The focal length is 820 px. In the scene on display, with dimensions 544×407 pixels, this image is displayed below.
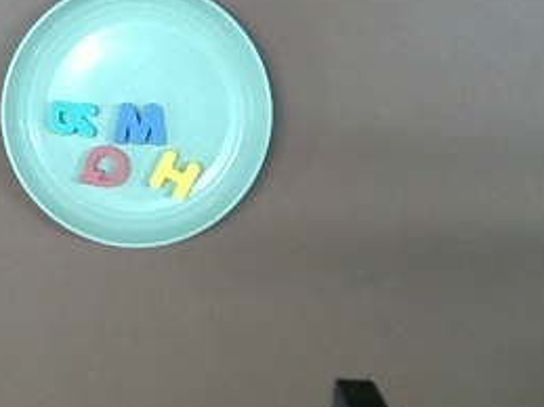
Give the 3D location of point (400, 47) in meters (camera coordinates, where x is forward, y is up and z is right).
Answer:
(0.637, 0.121, 0.097)

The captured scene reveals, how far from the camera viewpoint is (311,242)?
0.655 meters

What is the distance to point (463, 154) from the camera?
0.660 m

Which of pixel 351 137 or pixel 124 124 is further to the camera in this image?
pixel 351 137

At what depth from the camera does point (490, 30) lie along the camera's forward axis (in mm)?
646

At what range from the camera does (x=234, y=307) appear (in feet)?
2.150

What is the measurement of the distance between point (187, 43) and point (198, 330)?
226mm

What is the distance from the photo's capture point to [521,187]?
2.207ft

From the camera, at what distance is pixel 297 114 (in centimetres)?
63.4

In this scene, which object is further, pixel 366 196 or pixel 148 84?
pixel 366 196

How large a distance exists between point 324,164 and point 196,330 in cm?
16.4

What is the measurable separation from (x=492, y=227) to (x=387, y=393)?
15.6cm

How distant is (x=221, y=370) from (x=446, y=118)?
0.866 feet

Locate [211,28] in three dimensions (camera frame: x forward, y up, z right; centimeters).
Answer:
(59.6, 13.0, -4.5)

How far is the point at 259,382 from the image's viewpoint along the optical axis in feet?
2.199

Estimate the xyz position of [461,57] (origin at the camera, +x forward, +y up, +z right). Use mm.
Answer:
(646, 113, 144)

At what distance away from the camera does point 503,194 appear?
67.1 cm

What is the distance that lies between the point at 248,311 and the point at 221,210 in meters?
0.092

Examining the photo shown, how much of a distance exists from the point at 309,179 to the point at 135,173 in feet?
0.443

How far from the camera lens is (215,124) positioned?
619 millimetres
